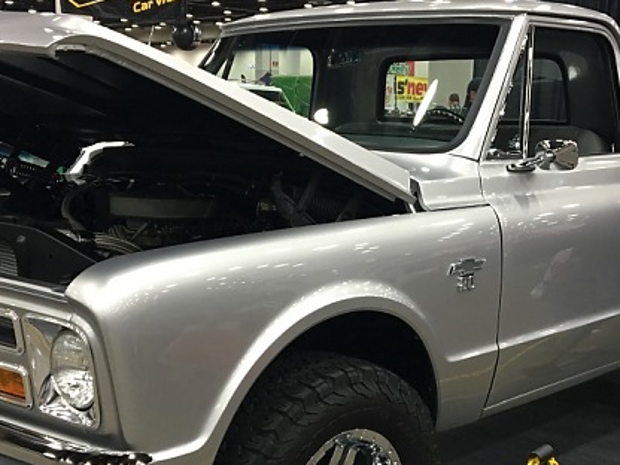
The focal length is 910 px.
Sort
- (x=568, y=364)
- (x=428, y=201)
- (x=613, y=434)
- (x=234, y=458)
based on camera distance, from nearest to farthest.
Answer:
(x=234, y=458) < (x=428, y=201) < (x=568, y=364) < (x=613, y=434)

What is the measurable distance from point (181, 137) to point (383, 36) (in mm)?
947

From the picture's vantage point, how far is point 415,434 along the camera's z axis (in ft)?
9.07

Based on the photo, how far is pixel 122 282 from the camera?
6.94 ft

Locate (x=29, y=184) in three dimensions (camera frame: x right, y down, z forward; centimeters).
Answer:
(-113, -19, 374)

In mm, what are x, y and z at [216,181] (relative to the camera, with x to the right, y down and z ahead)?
(-345, -188, 3418)

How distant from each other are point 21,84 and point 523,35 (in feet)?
5.99

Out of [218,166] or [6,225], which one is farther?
[218,166]

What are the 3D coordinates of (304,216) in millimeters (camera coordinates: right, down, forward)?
(-16, -49, 2981)

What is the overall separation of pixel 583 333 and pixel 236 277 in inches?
69.1

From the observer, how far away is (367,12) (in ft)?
12.5

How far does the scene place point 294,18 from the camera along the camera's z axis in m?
4.03

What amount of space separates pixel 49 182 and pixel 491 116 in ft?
5.86

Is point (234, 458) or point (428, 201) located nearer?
point (234, 458)

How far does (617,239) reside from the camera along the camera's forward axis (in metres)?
3.64

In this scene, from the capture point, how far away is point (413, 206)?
2.92 metres

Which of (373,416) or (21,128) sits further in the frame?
(21,128)

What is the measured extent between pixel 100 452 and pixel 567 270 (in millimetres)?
1960

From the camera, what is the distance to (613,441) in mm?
4640

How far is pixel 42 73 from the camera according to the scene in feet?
9.83

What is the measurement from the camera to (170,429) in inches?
85.6

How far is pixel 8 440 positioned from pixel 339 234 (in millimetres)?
1041

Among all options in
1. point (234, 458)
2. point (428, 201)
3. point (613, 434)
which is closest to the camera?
point (234, 458)
